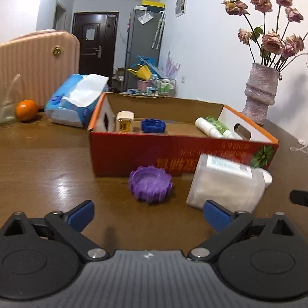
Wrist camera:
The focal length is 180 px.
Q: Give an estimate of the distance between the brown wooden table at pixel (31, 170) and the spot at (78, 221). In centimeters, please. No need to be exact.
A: 19
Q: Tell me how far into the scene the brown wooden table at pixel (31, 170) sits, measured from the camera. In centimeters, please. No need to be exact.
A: 23
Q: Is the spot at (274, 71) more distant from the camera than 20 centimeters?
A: yep
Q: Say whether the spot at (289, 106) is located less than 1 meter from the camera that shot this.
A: yep
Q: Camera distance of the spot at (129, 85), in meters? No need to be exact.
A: 2.96
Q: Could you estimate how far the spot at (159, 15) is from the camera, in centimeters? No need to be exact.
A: 231
